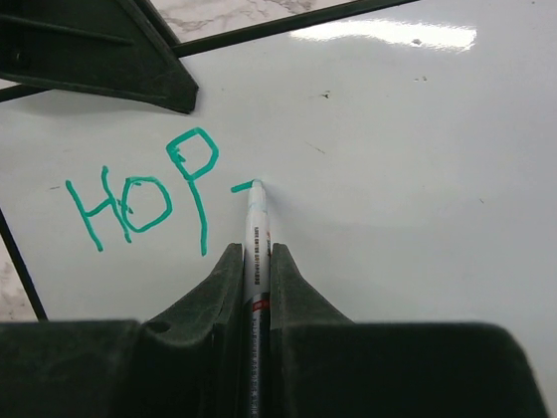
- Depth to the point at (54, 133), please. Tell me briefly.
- 7.4 inches from the camera.
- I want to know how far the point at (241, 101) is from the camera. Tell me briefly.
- Roughly 7.0 inches from the viewpoint.
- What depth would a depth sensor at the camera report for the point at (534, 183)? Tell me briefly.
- Approximately 7.0 inches.
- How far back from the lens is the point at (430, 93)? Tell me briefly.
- Estimated at 6.7 inches.
